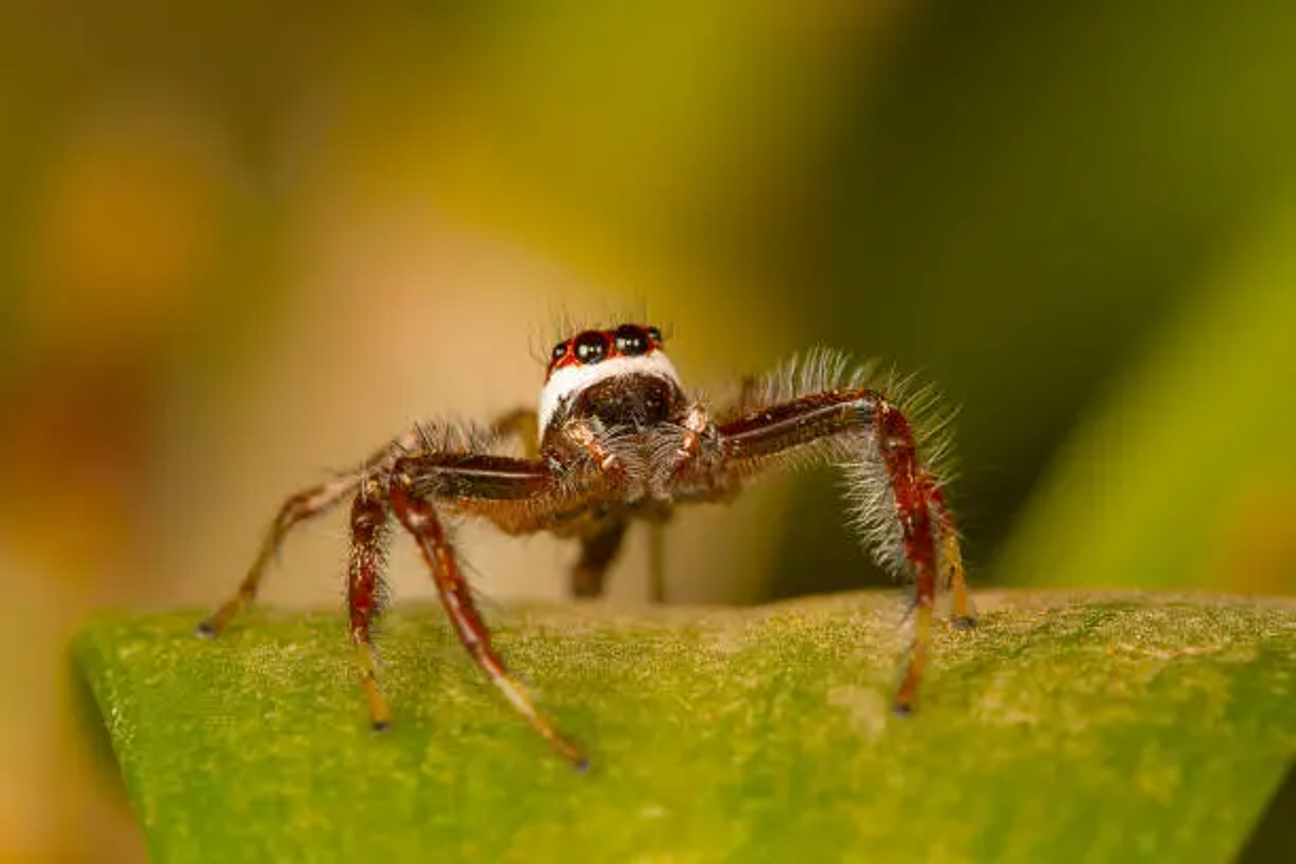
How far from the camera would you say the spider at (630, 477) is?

2.4 in

